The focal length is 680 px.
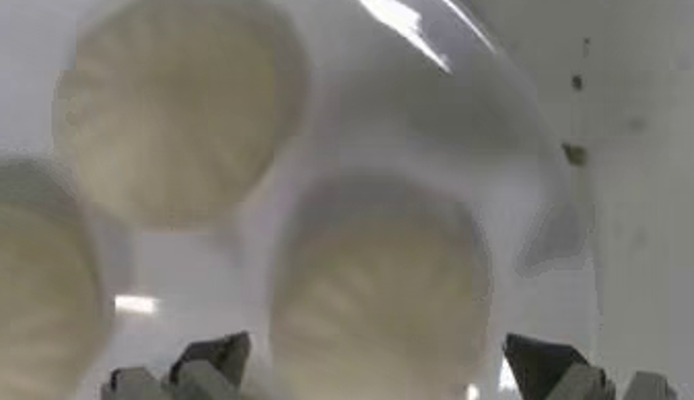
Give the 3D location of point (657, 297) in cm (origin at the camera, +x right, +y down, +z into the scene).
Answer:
(12.8, 4.0, 27.8)

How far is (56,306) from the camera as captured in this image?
23.7cm

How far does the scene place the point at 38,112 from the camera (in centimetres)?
24.4

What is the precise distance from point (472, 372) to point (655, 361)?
7.8 cm

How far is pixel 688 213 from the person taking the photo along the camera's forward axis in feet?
0.91

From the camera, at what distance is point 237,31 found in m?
0.25

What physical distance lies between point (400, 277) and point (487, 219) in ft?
0.14

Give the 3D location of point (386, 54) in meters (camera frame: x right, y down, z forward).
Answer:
(0.015, -0.055, 0.253)

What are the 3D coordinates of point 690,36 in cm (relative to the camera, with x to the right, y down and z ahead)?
(14.1, -6.7, 27.4)

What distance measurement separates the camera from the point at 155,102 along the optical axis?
24.7 centimetres

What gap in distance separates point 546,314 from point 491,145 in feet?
0.23

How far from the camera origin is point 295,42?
25.1 cm

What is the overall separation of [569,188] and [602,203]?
0.02 m

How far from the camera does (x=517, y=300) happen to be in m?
0.27

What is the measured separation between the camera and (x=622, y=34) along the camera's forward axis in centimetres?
27.1

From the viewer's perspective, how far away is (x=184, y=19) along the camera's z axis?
0.803ft

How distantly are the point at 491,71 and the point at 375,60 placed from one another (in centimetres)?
4.4

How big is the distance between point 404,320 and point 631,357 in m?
0.10

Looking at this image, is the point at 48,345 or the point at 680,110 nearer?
the point at 48,345

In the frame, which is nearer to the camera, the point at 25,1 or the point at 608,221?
the point at 25,1
